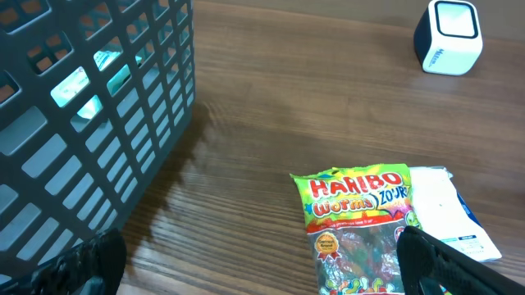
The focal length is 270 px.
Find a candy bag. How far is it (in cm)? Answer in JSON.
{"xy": [359, 214], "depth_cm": 28.2}
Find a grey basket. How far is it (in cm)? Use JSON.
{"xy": [55, 208], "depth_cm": 17.1}
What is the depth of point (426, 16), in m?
0.498
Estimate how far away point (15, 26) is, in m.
0.347
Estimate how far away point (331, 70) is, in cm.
49.6
